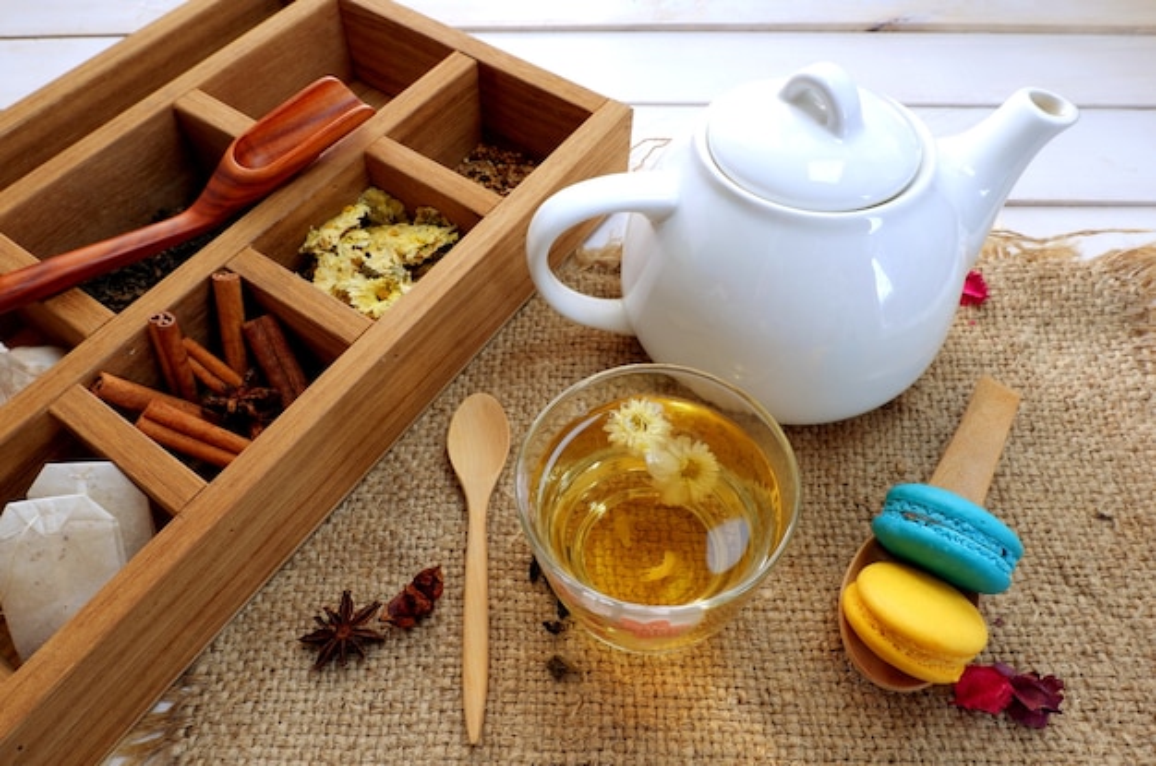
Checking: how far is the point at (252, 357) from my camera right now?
540 mm.
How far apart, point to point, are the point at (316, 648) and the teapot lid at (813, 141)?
232 mm.
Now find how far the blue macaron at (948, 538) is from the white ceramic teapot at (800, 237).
107 mm.
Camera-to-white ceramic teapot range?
470 mm.
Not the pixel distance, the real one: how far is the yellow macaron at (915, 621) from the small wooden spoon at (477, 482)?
159 mm.
